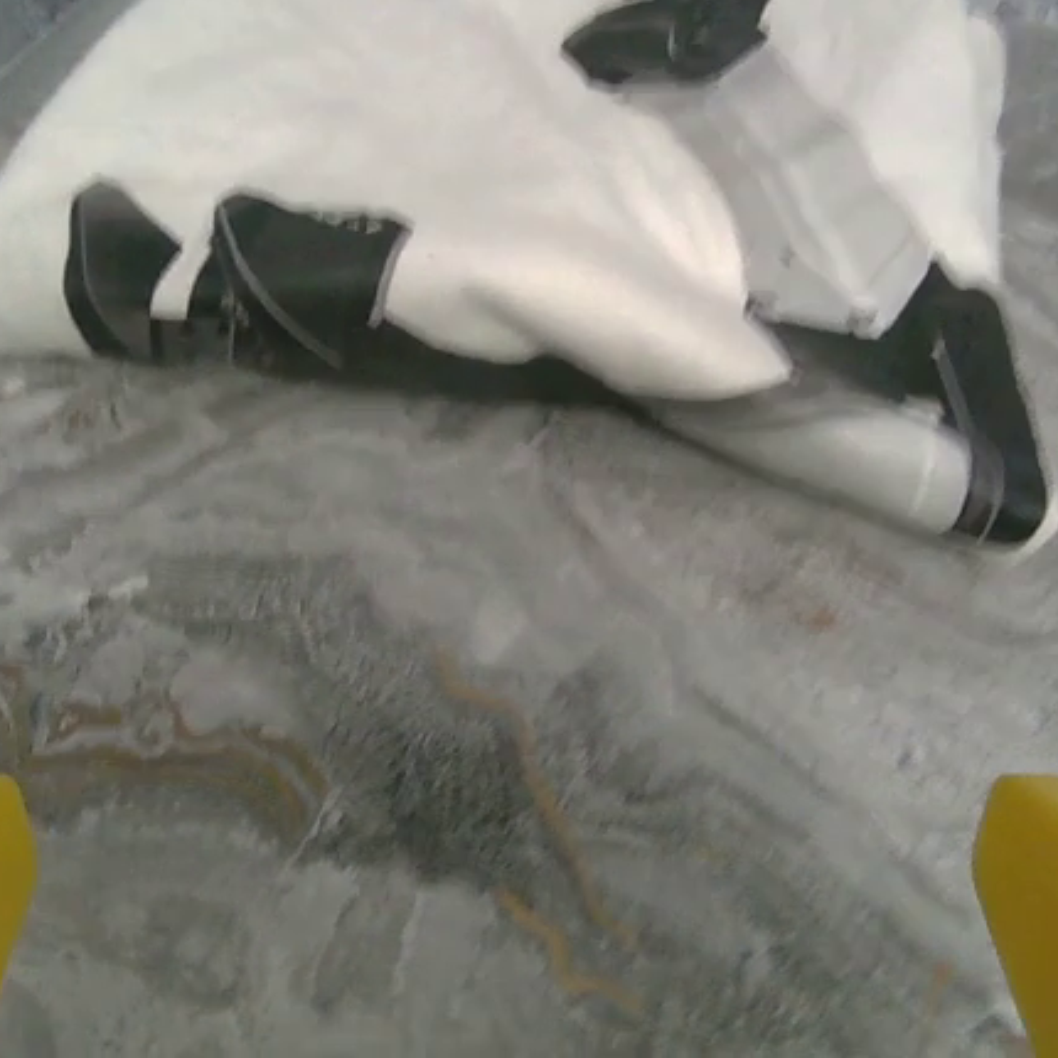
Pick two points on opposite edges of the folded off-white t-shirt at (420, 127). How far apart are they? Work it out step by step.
Real size ≈ 22.8 cm
Endpoints: (84, 61), (999, 241)
Apparent size = sqrt((999 - 84)^2 + (241 - 61)^2) = 933 px
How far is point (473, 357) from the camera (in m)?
0.200
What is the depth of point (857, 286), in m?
0.218
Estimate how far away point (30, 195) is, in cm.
20.9
